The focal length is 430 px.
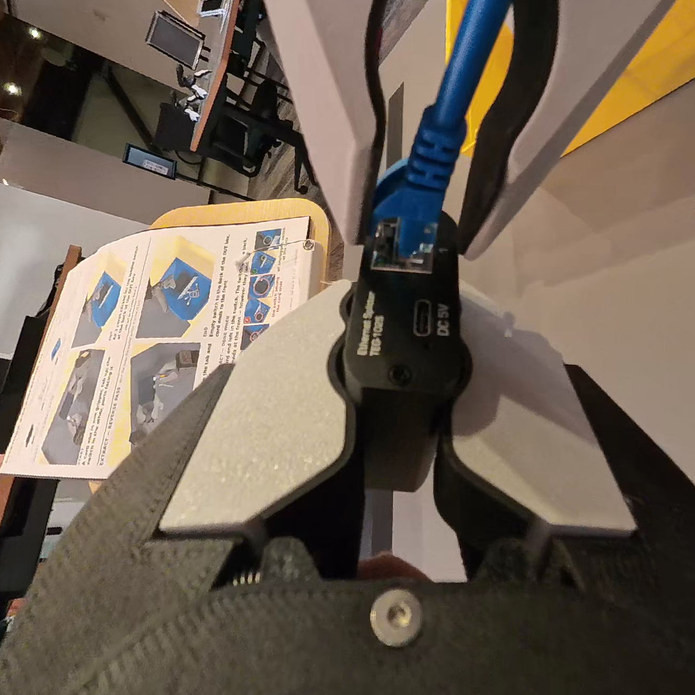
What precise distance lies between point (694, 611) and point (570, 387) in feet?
0.133

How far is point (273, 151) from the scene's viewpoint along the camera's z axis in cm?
466.7

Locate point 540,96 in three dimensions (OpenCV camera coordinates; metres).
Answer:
(0.031, -0.040, 0.062)

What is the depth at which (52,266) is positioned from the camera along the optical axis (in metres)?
4.296

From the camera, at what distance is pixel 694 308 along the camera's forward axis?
266mm

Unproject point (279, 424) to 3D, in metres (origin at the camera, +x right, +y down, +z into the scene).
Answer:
(-0.012, 0.014, 0.082)

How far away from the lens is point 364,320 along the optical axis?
83 mm

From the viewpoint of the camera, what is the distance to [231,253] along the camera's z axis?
0.503 meters

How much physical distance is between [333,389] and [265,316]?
15.30 inches

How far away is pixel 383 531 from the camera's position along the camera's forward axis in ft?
1.826

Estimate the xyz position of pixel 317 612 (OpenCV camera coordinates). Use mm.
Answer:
(-3, 30, 52)

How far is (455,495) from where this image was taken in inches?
2.81

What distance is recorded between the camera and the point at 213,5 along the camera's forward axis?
2.370 meters

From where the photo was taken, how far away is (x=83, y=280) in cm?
61.2

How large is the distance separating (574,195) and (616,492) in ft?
1.261
